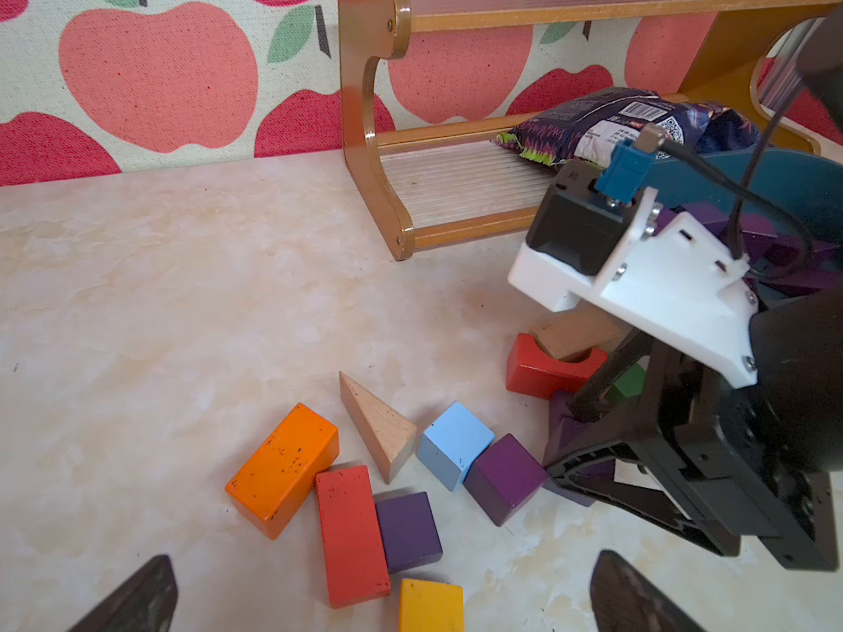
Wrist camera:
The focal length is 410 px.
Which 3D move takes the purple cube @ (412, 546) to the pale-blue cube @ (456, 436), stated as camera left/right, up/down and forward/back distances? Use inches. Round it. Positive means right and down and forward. [+1, -2, +1]
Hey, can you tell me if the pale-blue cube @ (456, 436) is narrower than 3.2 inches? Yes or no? Yes
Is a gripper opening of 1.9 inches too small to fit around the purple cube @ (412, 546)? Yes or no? No
